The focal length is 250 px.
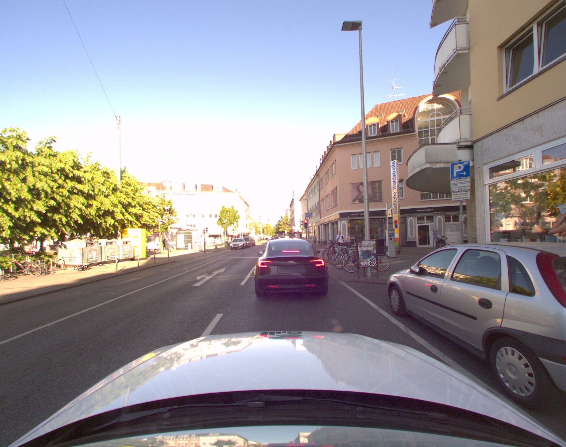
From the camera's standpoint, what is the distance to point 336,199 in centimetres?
2914

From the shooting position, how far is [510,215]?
27.5ft

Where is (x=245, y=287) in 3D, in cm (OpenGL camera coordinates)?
(-113, -190, -760)

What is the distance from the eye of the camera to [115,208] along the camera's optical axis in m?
17.3

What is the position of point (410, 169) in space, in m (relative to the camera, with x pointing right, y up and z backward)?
(5.16, 2.13, -10.55)

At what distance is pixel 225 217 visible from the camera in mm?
43914

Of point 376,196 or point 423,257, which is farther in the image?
point 376,196

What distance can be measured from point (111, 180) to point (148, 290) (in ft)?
44.5

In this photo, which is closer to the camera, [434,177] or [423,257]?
[423,257]

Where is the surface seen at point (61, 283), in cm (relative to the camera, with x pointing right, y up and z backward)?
(-874, -233, -973)

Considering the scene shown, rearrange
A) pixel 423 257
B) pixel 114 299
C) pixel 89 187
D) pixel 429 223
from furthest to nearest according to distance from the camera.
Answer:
pixel 429 223 > pixel 89 187 > pixel 114 299 > pixel 423 257

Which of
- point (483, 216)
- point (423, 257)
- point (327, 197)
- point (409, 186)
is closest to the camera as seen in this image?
point (423, 257)

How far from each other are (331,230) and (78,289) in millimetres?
27255

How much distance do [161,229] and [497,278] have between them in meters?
36.3

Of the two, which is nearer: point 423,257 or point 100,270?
point 423,257

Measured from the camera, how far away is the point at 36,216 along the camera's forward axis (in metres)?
12.2

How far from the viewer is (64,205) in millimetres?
13540

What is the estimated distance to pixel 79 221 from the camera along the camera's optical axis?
1563cm

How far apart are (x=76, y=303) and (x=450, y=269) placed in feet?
27.0

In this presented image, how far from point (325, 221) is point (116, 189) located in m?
25.0

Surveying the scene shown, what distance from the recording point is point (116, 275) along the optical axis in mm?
11815

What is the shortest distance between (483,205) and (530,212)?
1.49 m

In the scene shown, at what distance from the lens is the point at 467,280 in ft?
9.85
